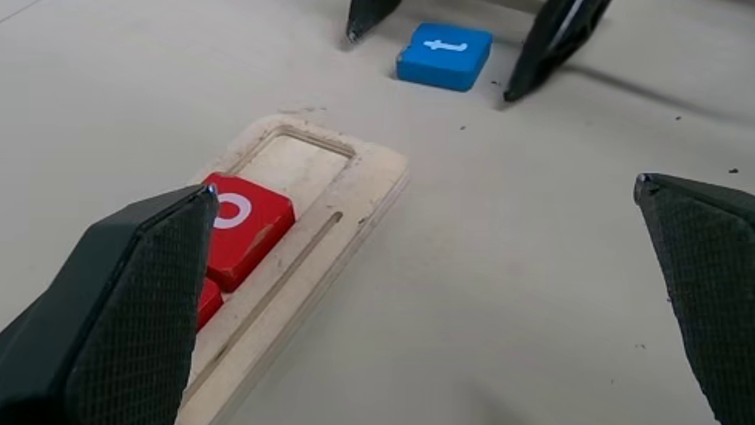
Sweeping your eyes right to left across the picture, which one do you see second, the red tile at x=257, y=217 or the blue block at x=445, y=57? the red tile
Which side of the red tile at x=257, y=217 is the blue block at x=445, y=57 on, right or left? right
